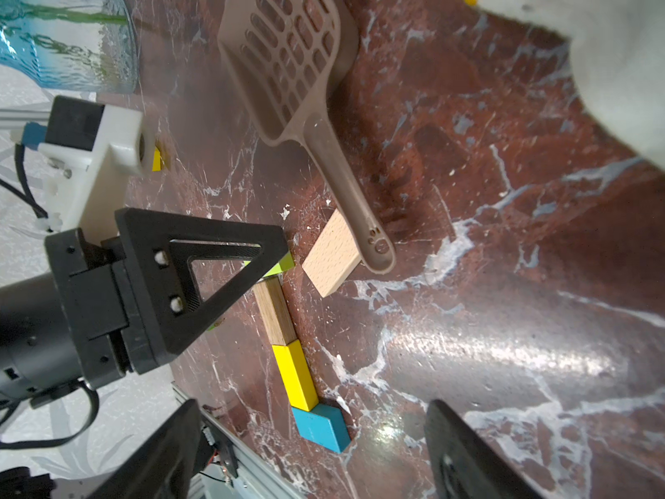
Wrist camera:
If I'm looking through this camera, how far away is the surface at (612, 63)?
93 millimetres
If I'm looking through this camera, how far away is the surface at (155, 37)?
327 millimetres
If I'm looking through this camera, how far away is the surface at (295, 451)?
331 millimetres
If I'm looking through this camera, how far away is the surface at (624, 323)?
113 millimetres
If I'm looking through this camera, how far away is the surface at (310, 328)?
251 millimetres
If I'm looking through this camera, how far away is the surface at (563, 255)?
120 millimetres
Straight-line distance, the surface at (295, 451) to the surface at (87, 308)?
303 millimetres
